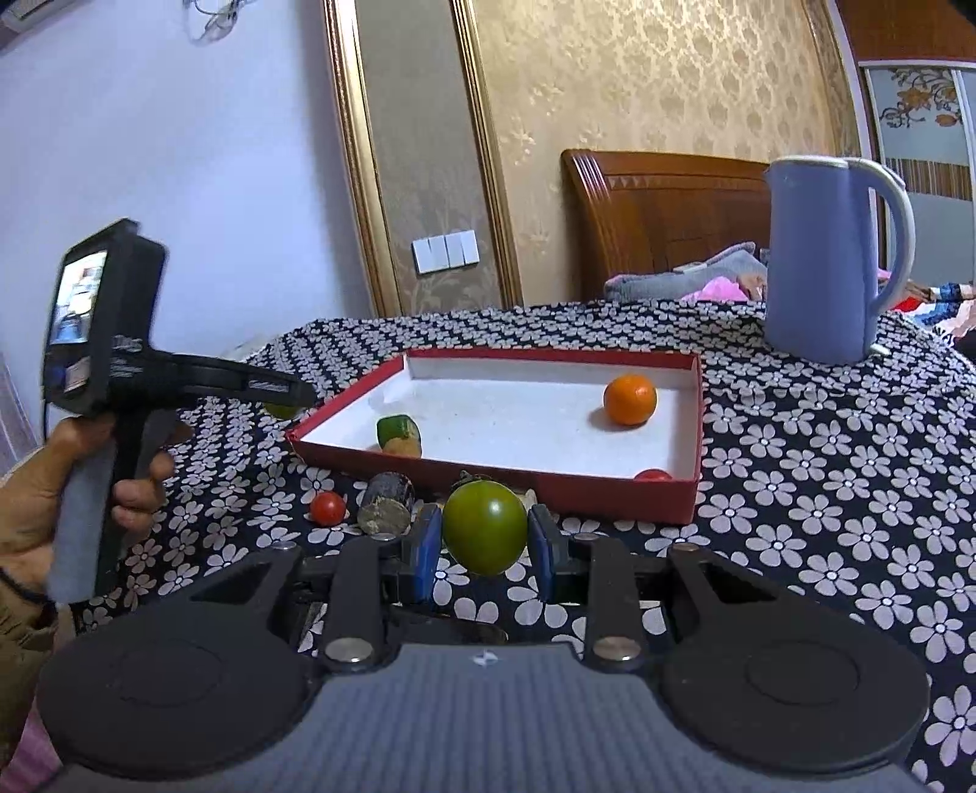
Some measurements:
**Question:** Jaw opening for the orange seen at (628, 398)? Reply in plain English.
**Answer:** Somewhere near 0.043 m.

